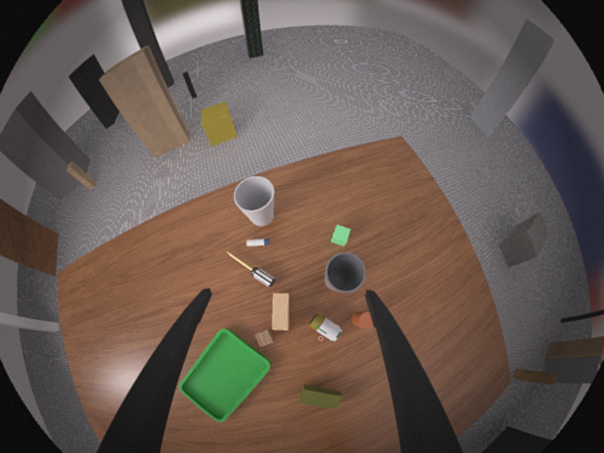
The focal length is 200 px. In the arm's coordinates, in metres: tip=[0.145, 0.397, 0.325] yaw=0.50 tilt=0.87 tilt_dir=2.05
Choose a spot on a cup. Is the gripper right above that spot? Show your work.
Cup: pixel (344, 273)
Where the gripper would land if lowered straight down: (296, 301)
Gap right in the picture ≈ 0.102 m
Gap up in the picture ≈ 0.058 m
Picture right, in the arm's axes = (cos(yaw), sin(yaw)) = (cos(0.50), sin(0.50)) = (0.878, 0.479)
Picture up, in the arm's axes = (-sin(yaw), cos(yaw)) = (-0.479, 0.878)
Move = gap right × picture right + gap up × picture up = 0.102 × (0.878, 0.479) + 0.058 × (-0.479, 0.878) = (0.062, 0.100) m
Goal = tip + move = (0.145, 0.397) + (0.062, 0.100) = (0.207, 0.497) m
Distance to move = √(0.062² + 0.100²) = 0.118 m
Lined up (within 0.02 m)? 0.118 ≥ 0.02, so no
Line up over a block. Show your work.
Block: pixel (280, 310)
Where the gripper would land if lowered straight down: (296, 301)
Gap right in the picture ≈ -0.031 m
Gap up in the picture ≈ -0.019 m
Picture right, in the arm's axes = (cos(yaw), sin(yaw)) = (cos(0.50), sin(0.50)) = (0.878, 0.479)
Picture up, in the arm's axes = (-sin(yaw), cos(yaw)) = (-0.479, 0.878)
Move = gap right × picture right + gap up × picture up = -0.031 × (0.878, 0.479) + (-0.019) × (-0.479, 0.878) = (-0.018, -0.032) m
Goal = tip + move = (0.145, 0.397) + (-0.018, -0.032) = (0.127, 0.365) m
Distance to move = √((-0.018)² + (-0.032)²) = 0.037 m
Lined up before moving (within 0.02 m)? 0.037 ≥ 0.02, so no
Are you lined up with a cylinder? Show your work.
Cylinder: pixel (361, 319)
Where the gripper would land if lowered straight down: (296, 301)
Gap right in the picture ≈ 0.121 m
Gap up in the picture ≈ -0.040 m
Picture right, in the arm's axes = (cos(yaw), sin(yaw)) = (cos(0.50), sin(0.50)) = (0.878, 0.479)
Picture up, in the arm's axes = (-sin(yaw), cos(yaw)) = (-0.479, 0.878)
Move = gap right × picture right + gap up × picture up = 0.121 × (0.878, 0.479) + (-0.040) × (-0.479, 0.878) = (0.125, 0.023) m
Goal = tip + move = (0.145, 0.397) + (0.125, 0.023) = (0.270, 0.420) m
Distance to move = √(0.125² + 0.023²) = 0.127 m
Lined up (within 0.02 m)? 0.127 ≥ 0.02, so no
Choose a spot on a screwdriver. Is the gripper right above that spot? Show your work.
Screwdriver: pixel (258, 273)
Where the gripper would land if lowered straight down: (296, 301)
Gap right in the picture ≈ -0.081 m
Gap up in the picture ≈ 0.058 m
Picture right, in the arm's axes = (cos(yaw), sin(yaw)) = (cos(0.50), sin(0.50)) = (0.878, 0.479)
Picture up, in the arm's axes = (-sin(yaw), cos(yaw)) = (-0.479, 0.878)
Move = gap right × picture right + gap up × picture up = -0.081 × (0.878, 0.479) + 0.058 × (-0.479, 0.878) = (-0.099, 0.012) m
Goal = tip + move = (0.145, 0.397) + (-0.099, 0.012) = (0.046, 0.409) m
Distance to move = √((-0.099)² + 0.012²) = 0.100 m
Lined up (within 0.02 m)? 0.100 ≥ 0.02, so no
